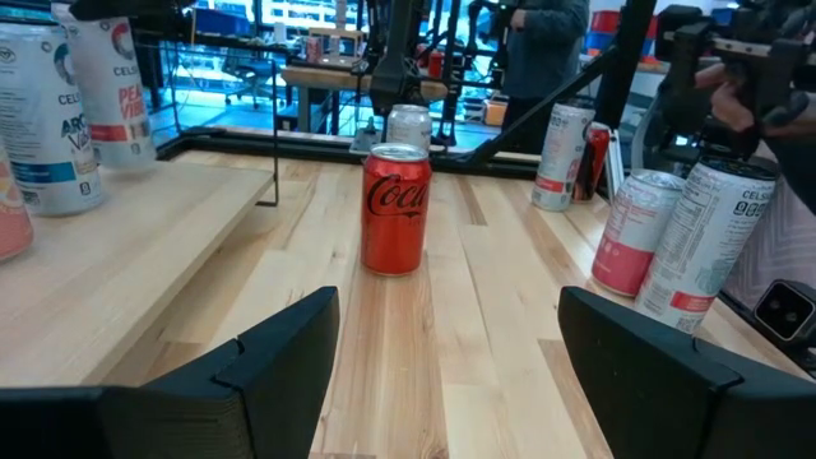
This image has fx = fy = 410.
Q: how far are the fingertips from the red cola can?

Around 27.0 centimeters to the red cola can.

